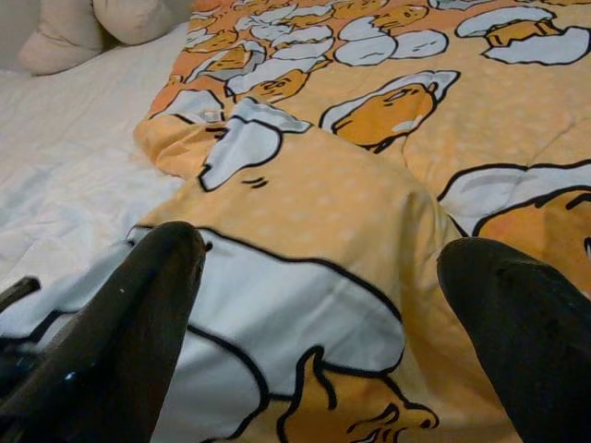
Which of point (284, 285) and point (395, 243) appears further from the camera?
point (395, 243)

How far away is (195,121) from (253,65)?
0.943 feet

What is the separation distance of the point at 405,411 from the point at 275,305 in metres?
0.137

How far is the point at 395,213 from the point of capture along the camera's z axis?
285 millimetres

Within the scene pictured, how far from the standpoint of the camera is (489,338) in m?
0.083

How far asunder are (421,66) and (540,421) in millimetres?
565

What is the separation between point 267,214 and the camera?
299 mm

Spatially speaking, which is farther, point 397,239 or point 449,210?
point 449,210

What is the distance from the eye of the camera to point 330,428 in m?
0.251

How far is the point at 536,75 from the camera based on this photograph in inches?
17.95

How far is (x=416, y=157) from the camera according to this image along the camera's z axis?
1.287 feet

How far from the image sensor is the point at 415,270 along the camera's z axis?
0.965 feet

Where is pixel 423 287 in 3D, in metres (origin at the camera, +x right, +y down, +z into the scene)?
(0.101, 0.053, 0.293)

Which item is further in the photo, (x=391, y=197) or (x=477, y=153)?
(x=477, y=153)

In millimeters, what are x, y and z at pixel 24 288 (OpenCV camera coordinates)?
(-171, 43, 239)

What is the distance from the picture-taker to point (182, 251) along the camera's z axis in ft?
0.299

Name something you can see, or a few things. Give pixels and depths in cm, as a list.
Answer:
- quilt (351, 213): 28.2 cm

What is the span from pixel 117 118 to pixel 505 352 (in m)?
0.780
